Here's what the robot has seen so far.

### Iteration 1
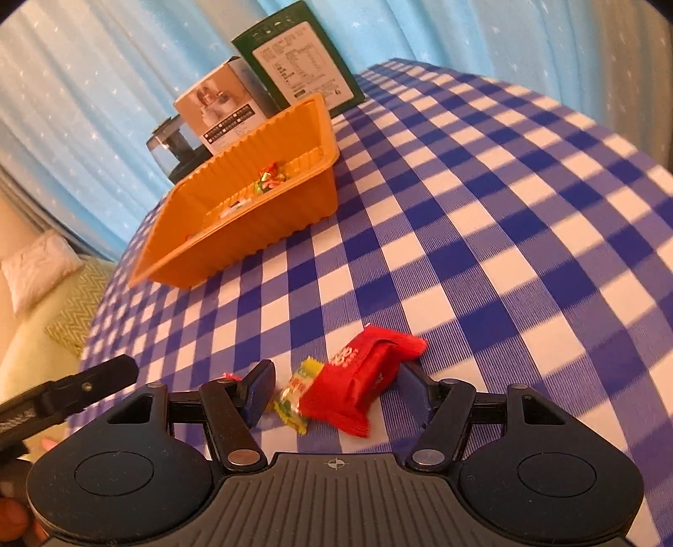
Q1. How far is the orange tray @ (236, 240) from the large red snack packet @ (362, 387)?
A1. ~20.8 centimetres.

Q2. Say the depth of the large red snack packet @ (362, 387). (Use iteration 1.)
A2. ~15.2 centimetres.


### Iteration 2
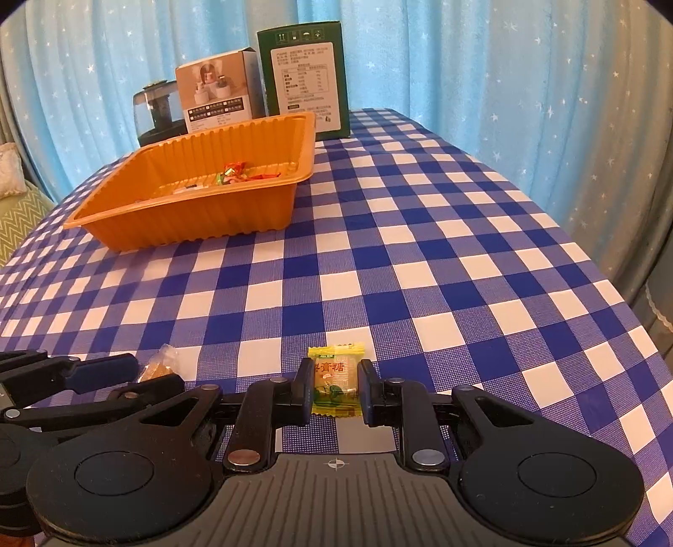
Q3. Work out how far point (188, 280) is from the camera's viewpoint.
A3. ~25.2 centimetres.


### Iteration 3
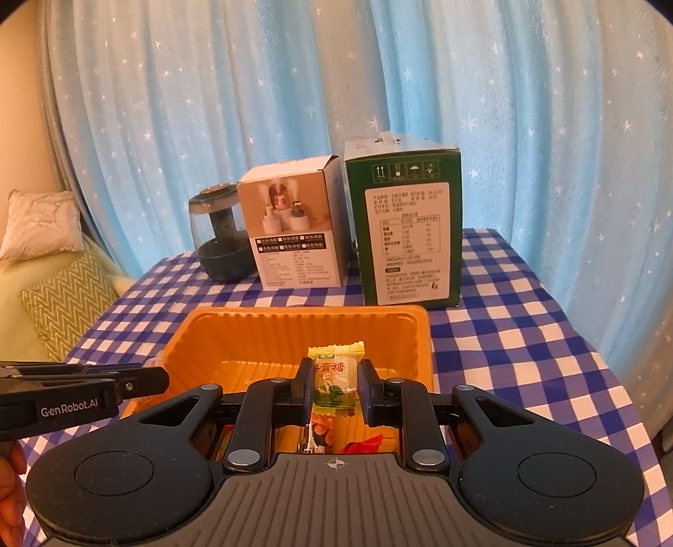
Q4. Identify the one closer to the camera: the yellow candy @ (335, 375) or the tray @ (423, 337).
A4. The yellow candy.

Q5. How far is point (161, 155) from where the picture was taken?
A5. ~82.3 centimetres.


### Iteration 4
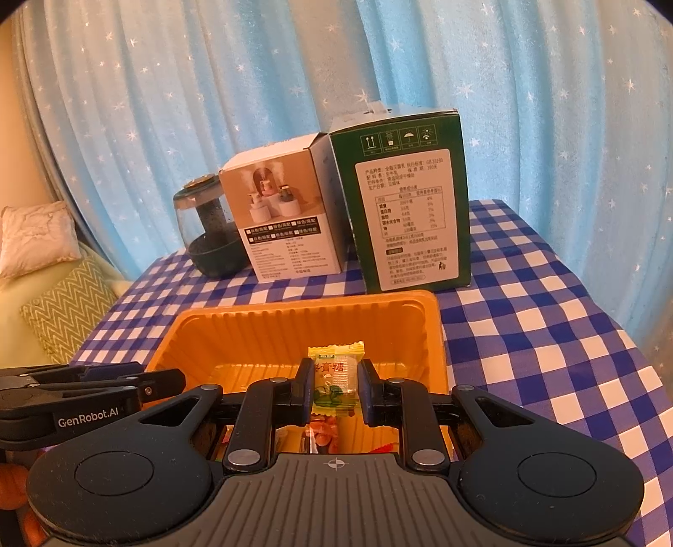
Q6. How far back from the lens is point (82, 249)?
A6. ~106.3 centimetres.

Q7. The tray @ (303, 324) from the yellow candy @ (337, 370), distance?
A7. ~16.4 centimetres.

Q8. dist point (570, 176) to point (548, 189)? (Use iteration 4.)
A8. ~6.8 centimetres.

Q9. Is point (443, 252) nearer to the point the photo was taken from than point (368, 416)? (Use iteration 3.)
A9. No.


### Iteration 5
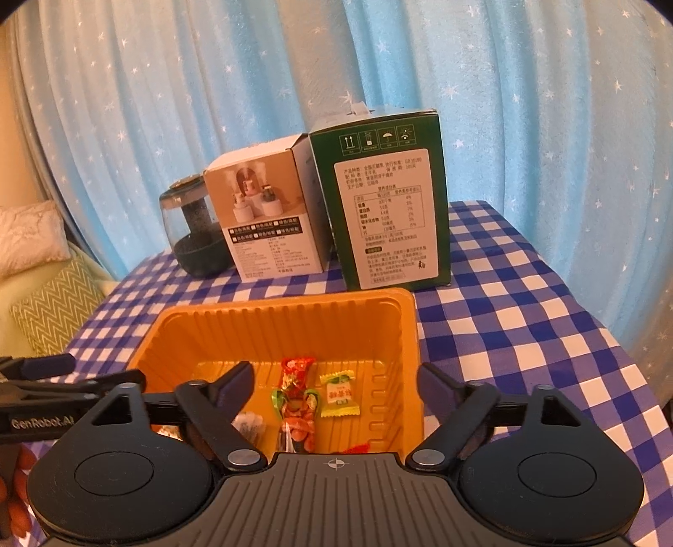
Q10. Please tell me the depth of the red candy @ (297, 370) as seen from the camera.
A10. ~28.7 centimetres.

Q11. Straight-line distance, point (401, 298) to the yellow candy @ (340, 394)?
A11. ~9.9 centimetres.

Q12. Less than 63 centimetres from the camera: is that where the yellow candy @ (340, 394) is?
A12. Yes.

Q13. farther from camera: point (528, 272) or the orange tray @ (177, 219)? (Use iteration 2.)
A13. The orange tray @ (177, 219).


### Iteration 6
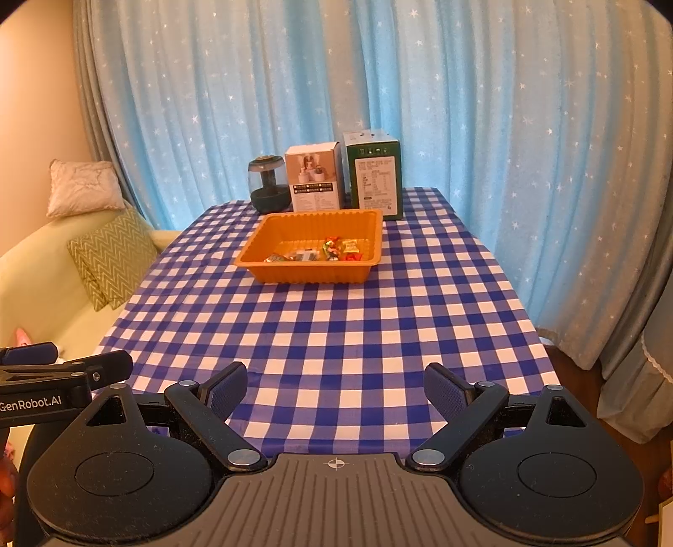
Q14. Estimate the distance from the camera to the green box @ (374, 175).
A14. ~72.3 centimetres.

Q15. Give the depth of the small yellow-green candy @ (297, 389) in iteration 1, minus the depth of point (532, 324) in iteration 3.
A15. -17.0 centimetres.

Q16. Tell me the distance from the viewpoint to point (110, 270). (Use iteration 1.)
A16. ~121.6 centimetres.

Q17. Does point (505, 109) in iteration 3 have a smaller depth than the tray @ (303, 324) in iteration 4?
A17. No.

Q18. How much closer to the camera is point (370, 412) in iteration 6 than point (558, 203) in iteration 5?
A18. 15.7 centimetres.

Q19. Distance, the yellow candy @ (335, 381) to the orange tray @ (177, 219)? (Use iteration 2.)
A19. ~22.7 centimetres.

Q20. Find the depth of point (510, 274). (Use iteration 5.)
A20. ~36.1 centimetres.

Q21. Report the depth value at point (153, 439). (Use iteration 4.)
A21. ~5.7 centimetres.

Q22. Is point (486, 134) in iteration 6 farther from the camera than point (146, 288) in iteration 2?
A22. Yes.

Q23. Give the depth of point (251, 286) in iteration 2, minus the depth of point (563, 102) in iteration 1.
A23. -34.7 centimetres.

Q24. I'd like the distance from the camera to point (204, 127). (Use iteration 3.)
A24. ~73.3 centimetres.

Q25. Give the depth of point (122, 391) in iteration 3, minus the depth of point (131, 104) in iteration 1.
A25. -58.2 centimetres.

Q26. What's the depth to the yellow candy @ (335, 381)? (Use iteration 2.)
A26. ~13.1 centimetres.

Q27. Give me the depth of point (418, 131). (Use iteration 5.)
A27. ~26.9 centimetres.

